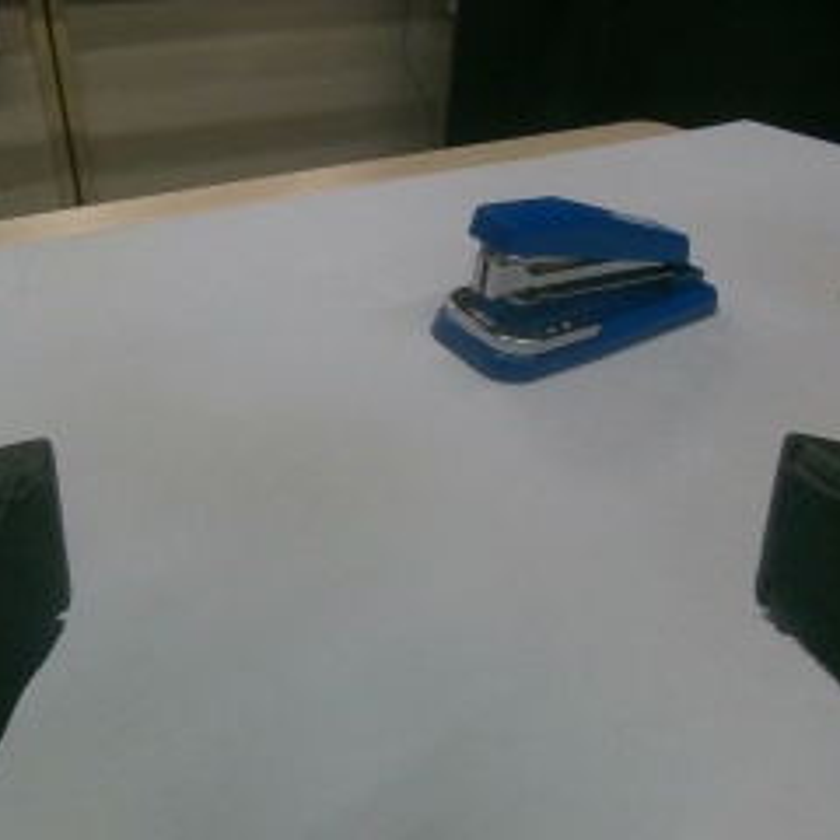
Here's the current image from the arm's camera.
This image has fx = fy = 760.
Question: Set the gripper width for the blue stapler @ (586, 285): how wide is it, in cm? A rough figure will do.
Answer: Approx. 7 cm.

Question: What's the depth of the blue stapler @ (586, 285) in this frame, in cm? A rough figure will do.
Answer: Approx. 31 cm.

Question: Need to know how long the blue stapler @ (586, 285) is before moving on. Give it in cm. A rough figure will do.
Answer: Approx. 11 cm.

